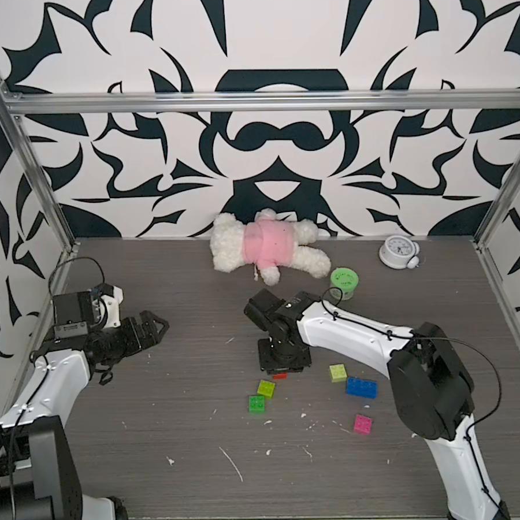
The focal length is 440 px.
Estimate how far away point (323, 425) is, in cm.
90.1
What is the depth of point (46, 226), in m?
1.184
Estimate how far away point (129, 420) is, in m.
0.903
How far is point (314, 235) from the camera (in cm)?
121.2
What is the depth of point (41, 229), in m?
1.146
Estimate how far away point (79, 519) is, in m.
0.474
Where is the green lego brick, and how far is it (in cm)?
(257, 402), 90.9 cm
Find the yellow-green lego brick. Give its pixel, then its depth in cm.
(338, 372), 95.6 cm
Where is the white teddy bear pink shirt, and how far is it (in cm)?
(268, 242), 109.9 cm
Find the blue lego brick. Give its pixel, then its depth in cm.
(370, 392), 92.8 cm
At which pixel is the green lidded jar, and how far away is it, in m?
(345, 281), 1.077 m
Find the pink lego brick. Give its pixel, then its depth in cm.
(364, 424), 88.0 cm
